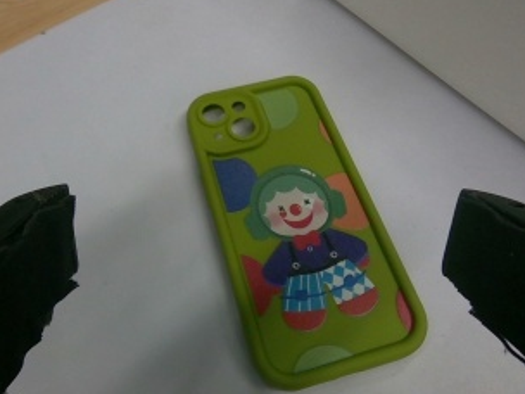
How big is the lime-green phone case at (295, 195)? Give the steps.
Actual size ≈ 14.9 cm
Endpoints: (261, 83), (350, 372)
Size in the image = √((350 - 261)² + (372 - 83)²) = 302 px
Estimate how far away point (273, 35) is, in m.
0.244
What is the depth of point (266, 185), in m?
0.186
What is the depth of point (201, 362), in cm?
16.1
